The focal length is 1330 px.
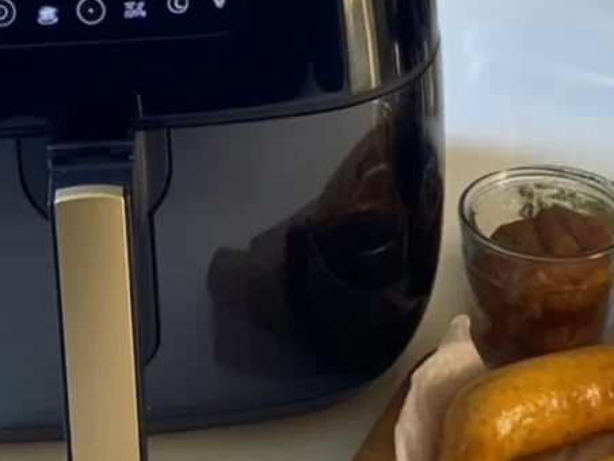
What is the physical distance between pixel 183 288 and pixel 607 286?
218 millimetres

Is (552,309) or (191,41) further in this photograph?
(552,309)

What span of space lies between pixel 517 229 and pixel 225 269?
177mm

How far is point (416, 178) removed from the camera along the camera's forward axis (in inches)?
23.3

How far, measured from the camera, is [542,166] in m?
0.79

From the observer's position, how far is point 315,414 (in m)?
0.67

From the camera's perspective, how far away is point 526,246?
67 centimetres

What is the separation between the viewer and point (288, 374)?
2.04ft

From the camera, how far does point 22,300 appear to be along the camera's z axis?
57 cm

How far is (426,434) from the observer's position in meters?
0.61

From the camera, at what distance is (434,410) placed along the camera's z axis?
624 millimetres

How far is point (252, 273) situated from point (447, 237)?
242mm

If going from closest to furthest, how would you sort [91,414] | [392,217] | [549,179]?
1. [91,414]
2. [392,217]
3. [549,179]

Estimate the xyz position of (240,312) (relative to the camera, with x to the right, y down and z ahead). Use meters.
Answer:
(-0.03, 0.04, 0.59)

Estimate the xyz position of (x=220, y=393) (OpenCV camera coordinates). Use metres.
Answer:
(-0.04, 0.08, 0.62)

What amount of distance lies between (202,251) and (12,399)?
113 mm

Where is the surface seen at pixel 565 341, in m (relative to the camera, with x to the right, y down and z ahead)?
(0.13, 0.06, 0.67)

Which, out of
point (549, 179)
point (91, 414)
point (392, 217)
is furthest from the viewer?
point (549, 179)

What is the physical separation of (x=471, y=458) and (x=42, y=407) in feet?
0.64

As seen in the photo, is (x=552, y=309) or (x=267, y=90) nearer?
(x=267, y=90)

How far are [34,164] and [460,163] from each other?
1.29ft

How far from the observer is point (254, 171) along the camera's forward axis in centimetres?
55

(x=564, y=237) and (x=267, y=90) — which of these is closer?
(x=267, y=90)
